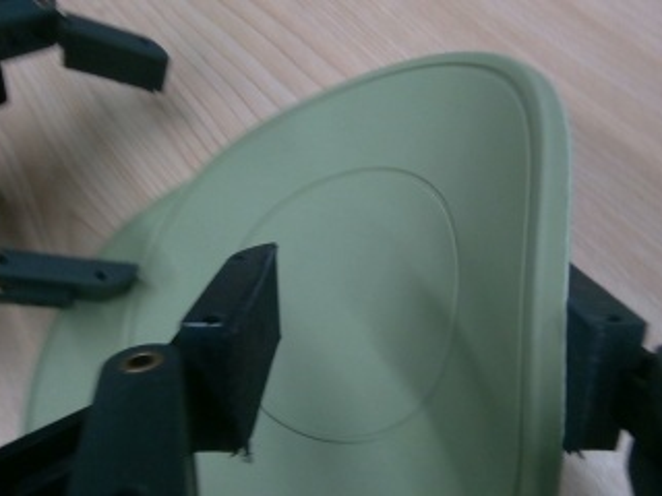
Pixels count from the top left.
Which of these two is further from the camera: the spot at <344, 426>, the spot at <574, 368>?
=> spot at <344, 426>
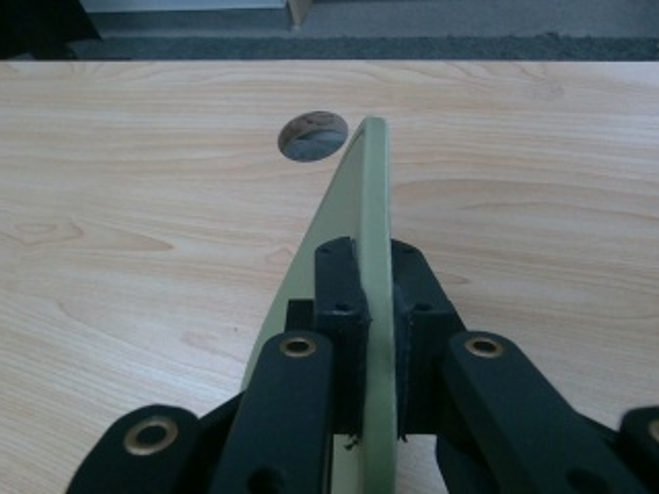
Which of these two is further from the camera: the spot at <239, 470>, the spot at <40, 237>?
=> spot at <40, 237>
